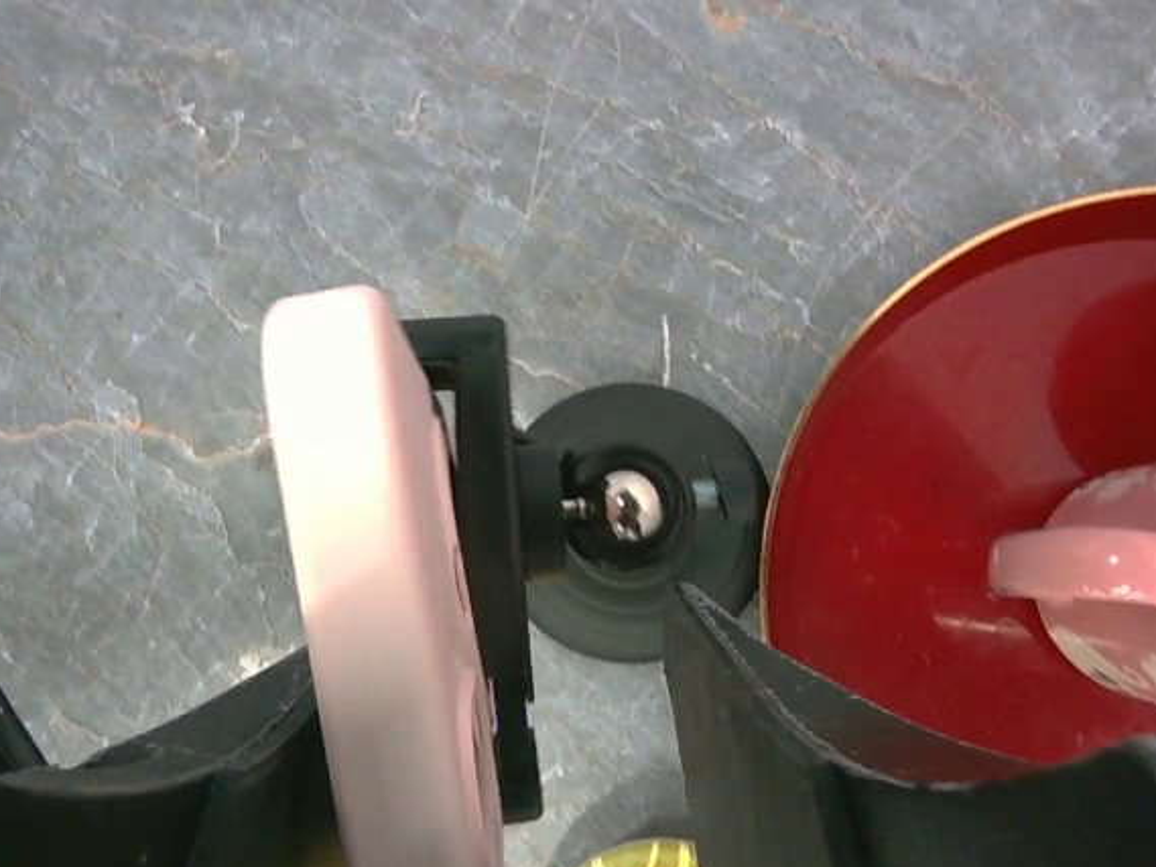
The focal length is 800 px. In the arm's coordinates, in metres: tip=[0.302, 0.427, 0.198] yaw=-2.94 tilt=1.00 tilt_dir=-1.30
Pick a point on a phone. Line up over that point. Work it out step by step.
Phone: at (391, 610)
Where the gripper would land: (538, 599)
Error right in the image: about -0.005 m
Error up in the image: about -0.001 m
Image right, in the arm's axes = (cos(yaw), sin(yaw)) = (cos(-2.94), sin(-2.94)) = (-0.980, -0.200)
Image up, in the arm's axes = (-sin(yaw), cos(yaw)) = (0.200, -0.980)
Move = error right * image right + error up * image up = -0.005 * (-0.980, -0.200) + (-0.001) * (0.200, -0.980) = (0.005, 0.002) m
Target = tip + move = (0.302, 0.427) + (0.005, 0.002) = (0.307, 0.429) m
Length of the move = sqrt(0.005^2 + 0.002^2) = 0.005 m
Lined up before the move (within 0.02 m)? 0.005 < 0.02, so yes
